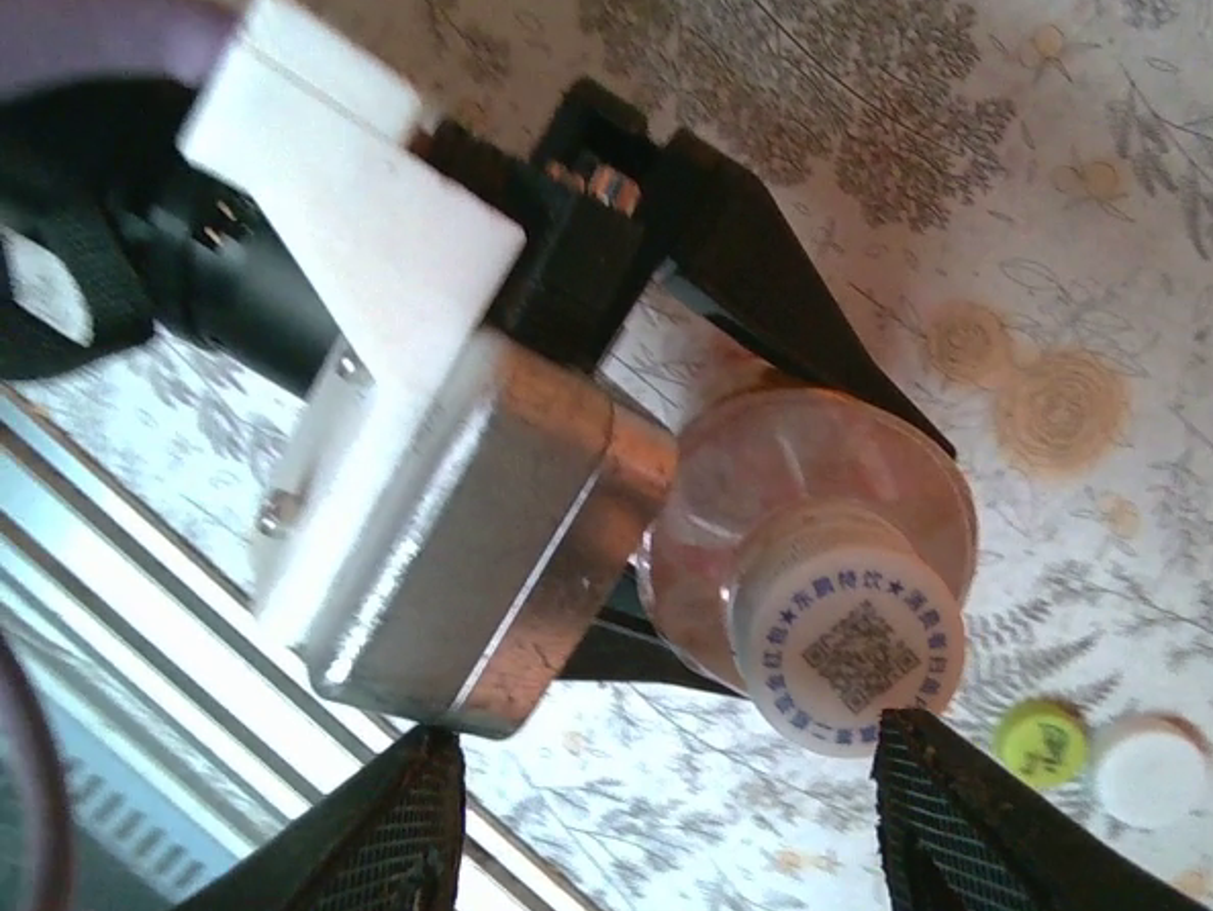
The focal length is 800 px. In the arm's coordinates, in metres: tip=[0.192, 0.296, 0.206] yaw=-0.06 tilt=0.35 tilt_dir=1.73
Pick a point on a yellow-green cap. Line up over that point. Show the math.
Yellow-green cap: pixel (1042, 740)
Spot straight below the gripper: (693, 619)
Gap right in the picture ≈ 0.118 m
Gap up in the picture ≈ -0.086 m
Picture right, in the arm's axes = (cos(yaw), sin(yaw)) = (cos(-0.06), sin(-0.06)) = (0.998, -0.060)
Picture up, in the arm's axes = (-sin(yaw), cos(yaw)) = (0.060, 0.998)
Move = gap right · picture right + gap up · picture up = 0.118 · (0.998, -0.060) + (-0.086) · (0.060, 0.998) = (0.113, -0.093) m
New position = tip + move = (0.192, 0.296) + (0.113, -0.093) = (0.305, 0.203) m
Distance to move = √(0.113² + (-0.093)²) = 0.146 m
Already lined up (within 0.02 m)? 0.146 ≥ 0.02, so no
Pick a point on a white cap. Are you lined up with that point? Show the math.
White cap: pixel (846, 628)
Spot straight below the gripper: (693, 619)
Gap right in the picture ≈ 0.021 m
Gap up in the picture ≈ 0.014 m
Picture right, in the arm's axes = (cos(yaw), sin(yaw)) = (cos(-0.06), sin(-0.06)) = (0.998, -0.060)
Picture up, in the arm's axes = (-sin(yaw), cos(yaw)) = (0.060, 0.998)
Move = gap right · picture right + gap up · picture up = 0.021 · (0.998, -0.060) + 0.014 · (0.060, 0.998) = (0.022, 0.013) m
New position = tip + move = (0.192, 0.296) + (0.022, 0.013) = (0.214, 0.309) m
Distance to move = √(0.022² + 0.013²) = 0.026 m
Lined up (within 0.02 m)? 0.026 ≥ 0.02, so no
